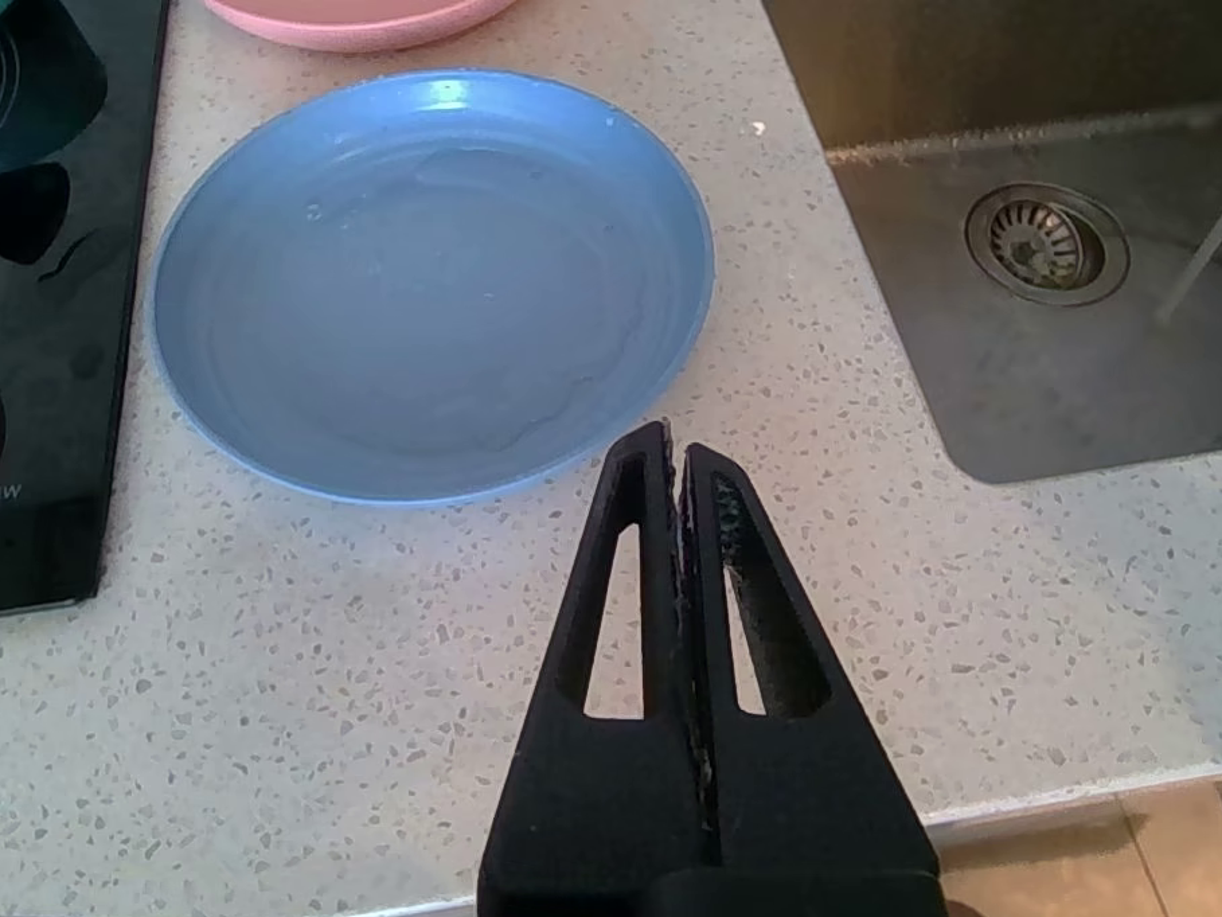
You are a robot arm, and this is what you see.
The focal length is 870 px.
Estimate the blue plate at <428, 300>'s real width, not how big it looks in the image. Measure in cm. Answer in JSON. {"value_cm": 21}
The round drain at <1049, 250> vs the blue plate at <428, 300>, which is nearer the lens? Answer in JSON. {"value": "blue plate"}
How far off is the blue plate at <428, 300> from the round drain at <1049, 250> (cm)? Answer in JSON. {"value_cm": 51}
